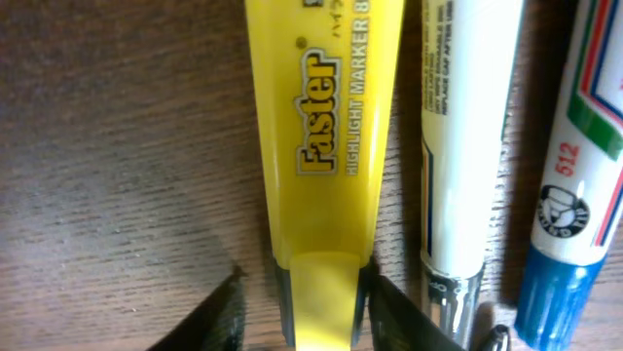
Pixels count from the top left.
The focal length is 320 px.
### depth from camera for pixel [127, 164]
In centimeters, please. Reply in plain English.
Around 7.6 cm.

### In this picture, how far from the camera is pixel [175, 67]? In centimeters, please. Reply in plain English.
Roughly 6.5 cm.

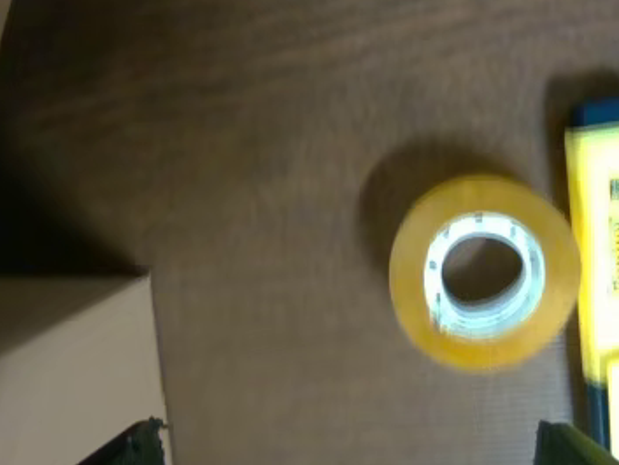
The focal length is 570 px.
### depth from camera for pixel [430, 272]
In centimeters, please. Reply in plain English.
Around 16.7 cm.

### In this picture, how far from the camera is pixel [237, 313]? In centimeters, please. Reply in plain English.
Roughly 20.1 cm.

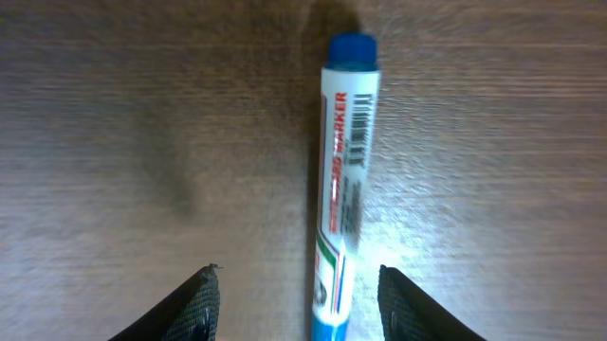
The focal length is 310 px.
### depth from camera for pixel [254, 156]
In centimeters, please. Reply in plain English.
Around 10.4 cm.

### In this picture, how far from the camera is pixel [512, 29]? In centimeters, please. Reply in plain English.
Roughly 9.3 cm.

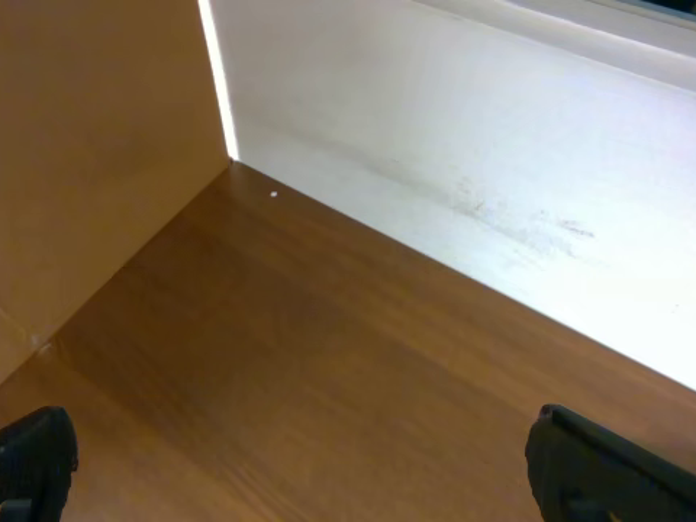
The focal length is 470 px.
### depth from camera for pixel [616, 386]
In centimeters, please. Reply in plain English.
Around 64.9 cm.

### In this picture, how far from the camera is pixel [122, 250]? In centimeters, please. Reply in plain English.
Roughly 67.8 cm.

